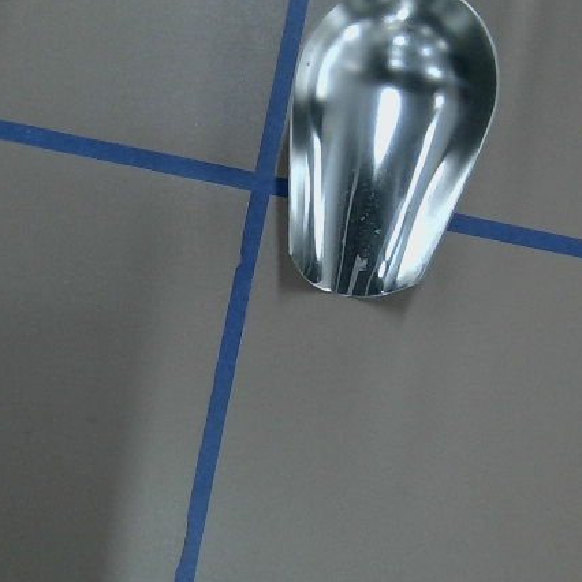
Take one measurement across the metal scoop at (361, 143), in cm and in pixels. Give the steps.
Physical size ≈ 9.0 cm
Opposite edges: (292, 141), (479, 148)
Size in pixels = √((479 − 292)² + (148 − 141)²) = 187 px
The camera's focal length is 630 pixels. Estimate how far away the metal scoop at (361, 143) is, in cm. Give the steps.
Depth = focal length × physical size / size in pixels = 630 × 9.0 / 187 = 30.3 cm
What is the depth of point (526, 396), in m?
0.340
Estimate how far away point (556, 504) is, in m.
0.341
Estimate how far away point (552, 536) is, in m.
0.341
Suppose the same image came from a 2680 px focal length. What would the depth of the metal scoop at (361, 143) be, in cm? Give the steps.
Depth = focal length × physical size / size in pixels = 2680 × 9.0 / 187 = 129.0 cm
